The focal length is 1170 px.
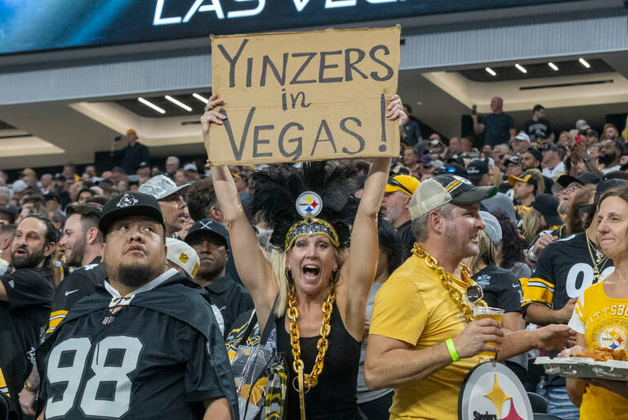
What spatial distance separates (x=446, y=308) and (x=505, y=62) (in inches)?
652

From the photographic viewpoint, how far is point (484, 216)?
5945 mm

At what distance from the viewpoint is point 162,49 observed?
22298mm

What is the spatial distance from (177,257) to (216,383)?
1663mm

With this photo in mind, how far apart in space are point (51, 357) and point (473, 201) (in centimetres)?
151

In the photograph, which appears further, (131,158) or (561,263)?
(131,158)

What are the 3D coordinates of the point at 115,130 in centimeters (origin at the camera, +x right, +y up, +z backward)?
(-435, 175, -2578)

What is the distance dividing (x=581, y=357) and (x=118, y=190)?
12.9m

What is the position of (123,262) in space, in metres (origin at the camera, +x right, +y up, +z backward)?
(-0.64, -0.18, -3.98)

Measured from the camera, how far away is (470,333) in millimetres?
3659

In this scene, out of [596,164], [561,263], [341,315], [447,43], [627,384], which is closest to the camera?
[627,384]

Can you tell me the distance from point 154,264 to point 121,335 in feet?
1.00

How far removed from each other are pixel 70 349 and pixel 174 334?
35 centimetres

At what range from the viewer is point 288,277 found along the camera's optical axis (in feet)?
14.5

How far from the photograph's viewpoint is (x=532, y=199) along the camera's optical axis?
429 inches

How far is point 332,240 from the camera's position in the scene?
14.4ft

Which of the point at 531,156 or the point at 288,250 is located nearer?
the point at 288,250

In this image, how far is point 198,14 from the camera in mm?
21068

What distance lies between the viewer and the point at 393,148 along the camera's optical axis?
4359 millimetres

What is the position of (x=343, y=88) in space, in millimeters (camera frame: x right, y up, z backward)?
(116, 469, -4560)

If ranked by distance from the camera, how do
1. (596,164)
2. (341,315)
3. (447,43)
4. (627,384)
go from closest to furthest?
(627,384) < (341,315) < (596,164) < (447,43)

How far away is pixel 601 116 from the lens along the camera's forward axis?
22.4m
